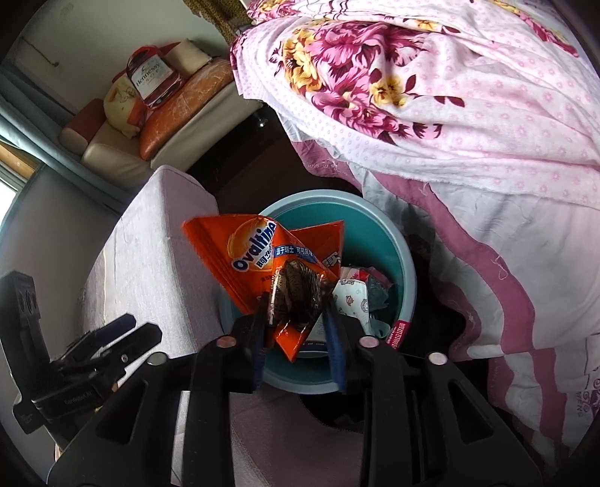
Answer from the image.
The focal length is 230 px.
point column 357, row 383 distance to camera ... 6.4 centimetres
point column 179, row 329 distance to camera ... 22.9 centimetres
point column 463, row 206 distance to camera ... 16.6 centimetres
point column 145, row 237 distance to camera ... 34.1 centimetres
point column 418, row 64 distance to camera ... 13.4 centimetres
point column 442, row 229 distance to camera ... 22.3 centimetres
